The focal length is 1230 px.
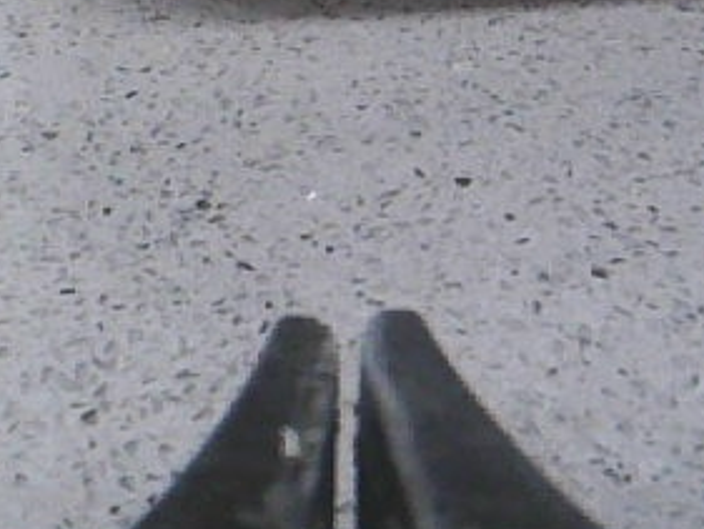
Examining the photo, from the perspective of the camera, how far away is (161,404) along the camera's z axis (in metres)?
0.172

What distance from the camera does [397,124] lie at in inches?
8.77

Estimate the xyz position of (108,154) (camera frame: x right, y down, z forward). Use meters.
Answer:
(-0.042, -0.019, 0.212)

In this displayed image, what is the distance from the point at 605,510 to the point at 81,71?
0.127 metres

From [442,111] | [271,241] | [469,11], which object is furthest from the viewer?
[469,11]

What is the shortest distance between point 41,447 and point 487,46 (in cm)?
12.3

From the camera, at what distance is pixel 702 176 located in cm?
21.5

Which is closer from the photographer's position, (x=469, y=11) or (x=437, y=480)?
(x=437, y=480)

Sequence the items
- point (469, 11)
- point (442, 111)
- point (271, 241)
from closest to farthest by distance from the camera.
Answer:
point (271, 241)
point (442, 111)
point (469, 11)

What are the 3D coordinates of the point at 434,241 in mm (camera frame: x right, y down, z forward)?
(13, -4, 199)

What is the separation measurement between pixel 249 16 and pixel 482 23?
48mm

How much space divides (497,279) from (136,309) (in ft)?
0.181

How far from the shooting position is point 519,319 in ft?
0.615

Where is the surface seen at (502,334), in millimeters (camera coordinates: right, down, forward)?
(22, 10, 185)

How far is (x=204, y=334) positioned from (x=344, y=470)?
8.0 cm

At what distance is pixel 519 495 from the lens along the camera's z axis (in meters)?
0.082

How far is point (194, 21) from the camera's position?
246 millimetres

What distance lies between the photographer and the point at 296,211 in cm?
20.3

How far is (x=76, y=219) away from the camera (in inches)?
7.84

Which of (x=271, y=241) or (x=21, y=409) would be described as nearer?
(x=21, y=409)

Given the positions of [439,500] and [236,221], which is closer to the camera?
[439,500]

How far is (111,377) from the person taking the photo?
175 millimetres

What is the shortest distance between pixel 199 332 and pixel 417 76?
0.254 ft
